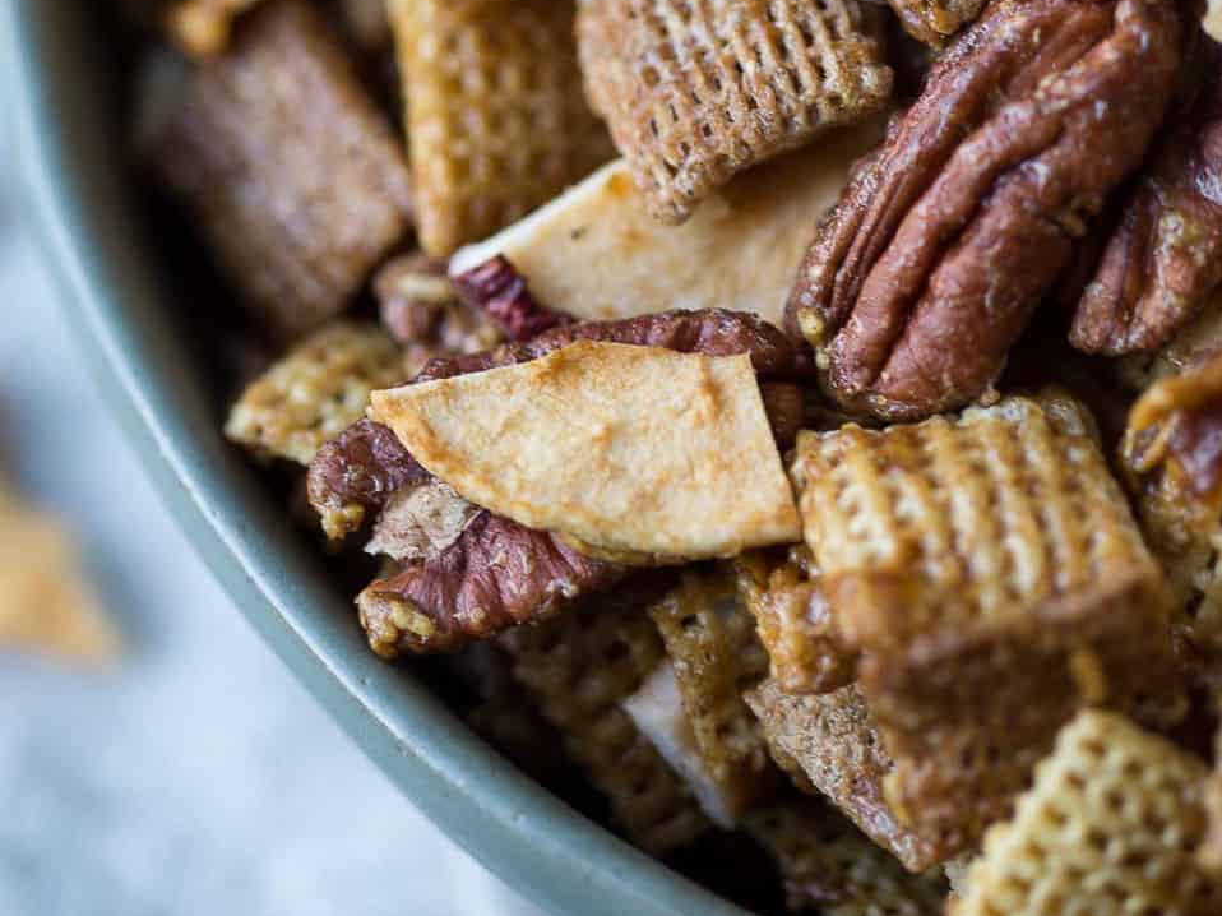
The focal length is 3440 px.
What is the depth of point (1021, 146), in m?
0.201
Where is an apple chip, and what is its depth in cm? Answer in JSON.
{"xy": [609, 447], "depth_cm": 20.4}
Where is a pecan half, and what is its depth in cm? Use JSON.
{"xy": [982, 193], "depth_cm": 20.3}
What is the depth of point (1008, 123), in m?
0.202
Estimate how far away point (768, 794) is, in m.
0.215
